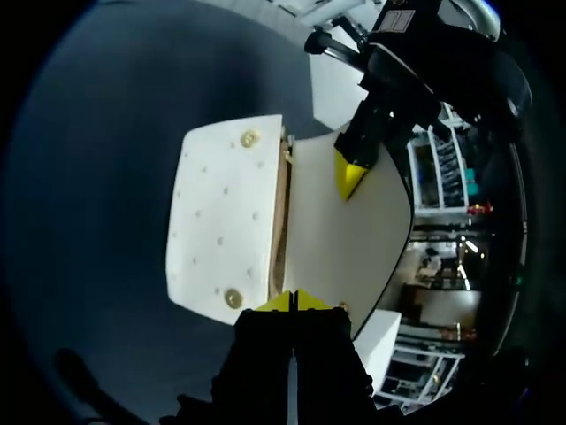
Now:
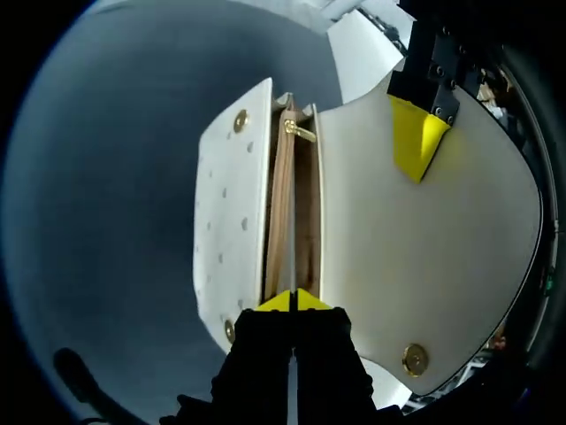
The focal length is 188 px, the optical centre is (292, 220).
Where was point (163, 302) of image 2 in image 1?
[162, 290]
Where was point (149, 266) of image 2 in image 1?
[151, 259]
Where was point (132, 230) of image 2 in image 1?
[136, 227]
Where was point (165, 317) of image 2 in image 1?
[164, 303]
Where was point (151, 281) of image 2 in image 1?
[153, 271]
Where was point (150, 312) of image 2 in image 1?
[151, 300]
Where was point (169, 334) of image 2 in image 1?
[167, 319]
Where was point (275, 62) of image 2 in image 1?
[257, 78]
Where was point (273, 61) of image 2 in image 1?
[256, 77]
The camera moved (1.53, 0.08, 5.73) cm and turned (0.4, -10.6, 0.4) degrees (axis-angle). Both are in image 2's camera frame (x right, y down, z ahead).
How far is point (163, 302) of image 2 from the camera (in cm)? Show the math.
Same point in image 1: (162, 290)
Lens distortion: too large to triangulate
Estimated depth ≈ 16.1 cm
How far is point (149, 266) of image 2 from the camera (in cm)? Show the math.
Same point in image 1: (151, 259)
Lens distortion: too large to triangulate
Estimated depth ≈ 15.7 cm
